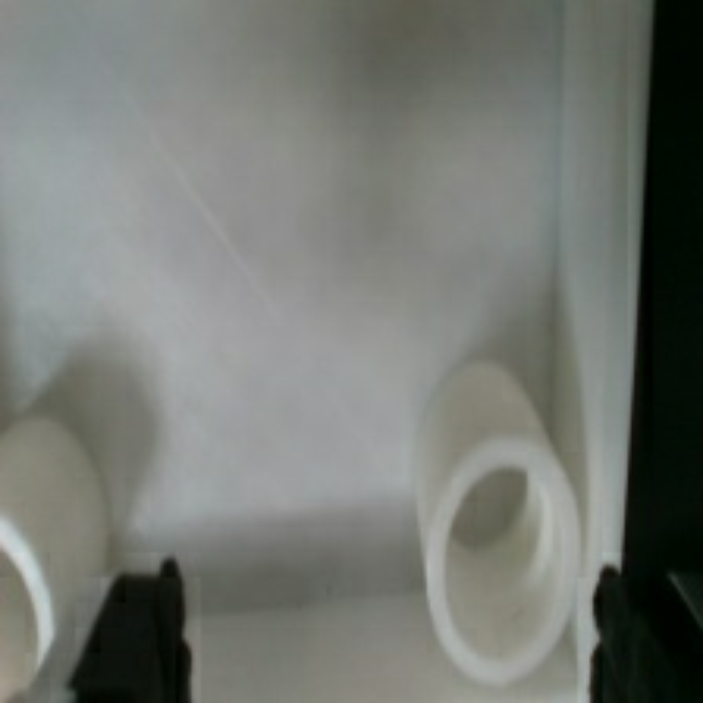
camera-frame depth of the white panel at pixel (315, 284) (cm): 12.1
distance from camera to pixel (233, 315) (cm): 12.2
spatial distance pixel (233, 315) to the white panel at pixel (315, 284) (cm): 2.1
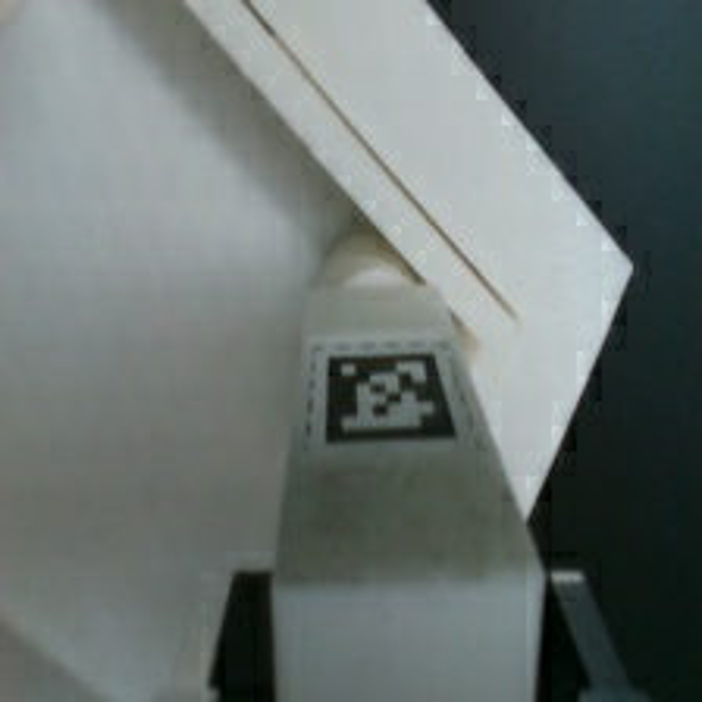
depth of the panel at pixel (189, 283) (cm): 14.1
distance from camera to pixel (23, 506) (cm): 14.9
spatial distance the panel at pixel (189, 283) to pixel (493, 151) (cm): 8.5
